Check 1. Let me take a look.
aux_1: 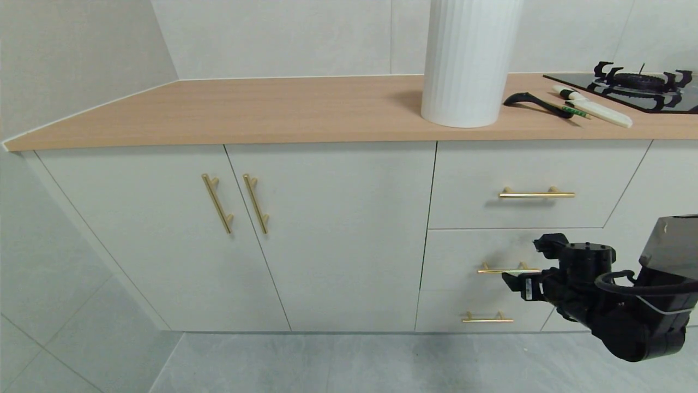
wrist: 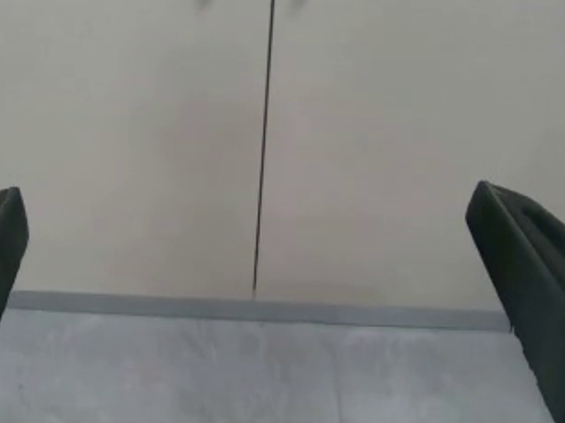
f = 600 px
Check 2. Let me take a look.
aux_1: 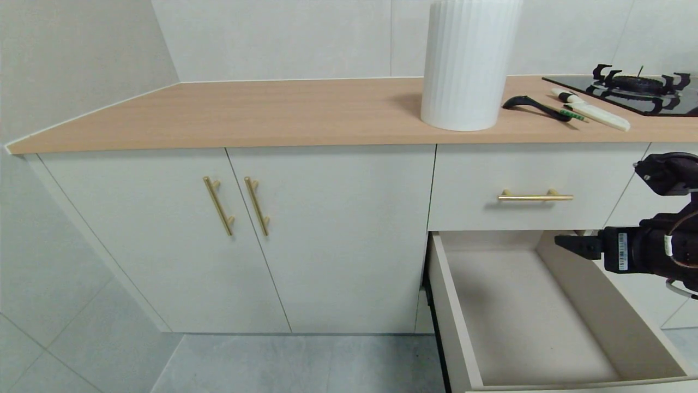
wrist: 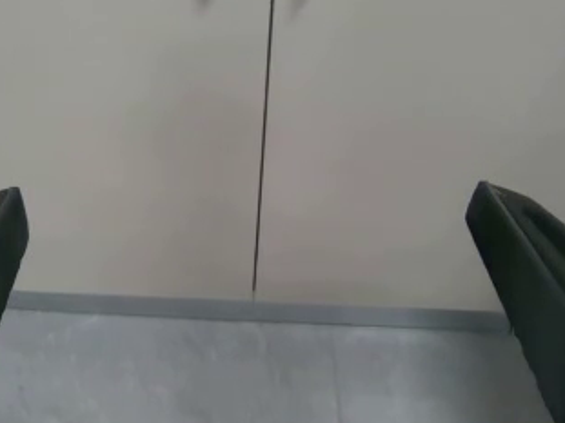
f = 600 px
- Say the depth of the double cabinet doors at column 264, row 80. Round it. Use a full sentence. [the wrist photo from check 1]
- The distance between the lens and the double cabinet doors at column 264, row 80 is 23 in.
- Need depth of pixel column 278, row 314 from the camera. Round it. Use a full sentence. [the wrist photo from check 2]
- The distance from the camera to pixel column 278, row 314 is 35 in.
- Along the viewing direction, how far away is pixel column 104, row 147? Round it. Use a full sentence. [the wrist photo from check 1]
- Measured from the camera, pixel column 104, row 147 is 24 in away.
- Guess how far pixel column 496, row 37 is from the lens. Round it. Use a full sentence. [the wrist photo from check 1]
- The distance between the lens and pixel column 496, row 37 is 22 in.
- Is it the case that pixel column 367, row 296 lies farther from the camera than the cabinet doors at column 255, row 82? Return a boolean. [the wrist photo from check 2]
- True
